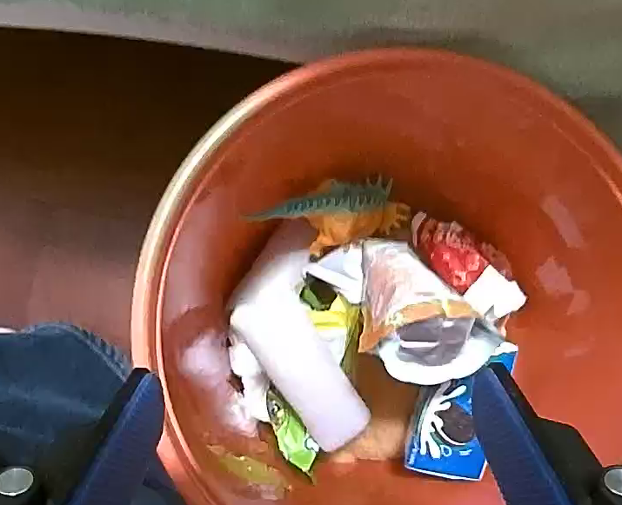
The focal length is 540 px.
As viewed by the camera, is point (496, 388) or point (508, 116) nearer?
point (496, 388)

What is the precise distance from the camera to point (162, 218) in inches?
7.38

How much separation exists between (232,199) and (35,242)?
0.973 feet

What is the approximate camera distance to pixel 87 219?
1.509ft

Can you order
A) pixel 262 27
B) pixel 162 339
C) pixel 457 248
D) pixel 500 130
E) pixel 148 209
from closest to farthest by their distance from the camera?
pixel 162 339, pixel 262 27, pixel 500 130, pixel 457 248, pixel 148 209

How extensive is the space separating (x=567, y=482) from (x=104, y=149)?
481 mm

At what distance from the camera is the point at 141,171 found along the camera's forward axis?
472 millimetres

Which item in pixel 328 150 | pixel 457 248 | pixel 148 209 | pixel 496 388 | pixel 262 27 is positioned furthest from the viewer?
pixel 148 209

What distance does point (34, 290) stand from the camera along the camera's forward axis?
44.5 cm

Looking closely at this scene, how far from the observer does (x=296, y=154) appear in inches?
10.47

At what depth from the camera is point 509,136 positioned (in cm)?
24.8

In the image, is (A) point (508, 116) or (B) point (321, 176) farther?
(B) point (321, 176)

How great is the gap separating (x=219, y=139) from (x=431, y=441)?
21.4cm

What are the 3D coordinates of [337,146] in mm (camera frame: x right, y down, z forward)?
(14, -56, 280)

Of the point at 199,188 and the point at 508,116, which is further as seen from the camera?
the point at 508,116

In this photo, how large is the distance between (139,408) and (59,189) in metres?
0.426

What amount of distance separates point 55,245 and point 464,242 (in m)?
0.355

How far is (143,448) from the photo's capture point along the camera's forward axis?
98 mm

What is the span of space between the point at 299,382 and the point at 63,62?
0.414 metres

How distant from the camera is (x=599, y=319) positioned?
0.845 feet

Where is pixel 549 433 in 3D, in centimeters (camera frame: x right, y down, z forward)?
(4.3, 3.3, 8.6)

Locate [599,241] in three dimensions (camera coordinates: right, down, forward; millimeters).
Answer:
(147, -5, 246)

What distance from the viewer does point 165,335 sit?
198mm
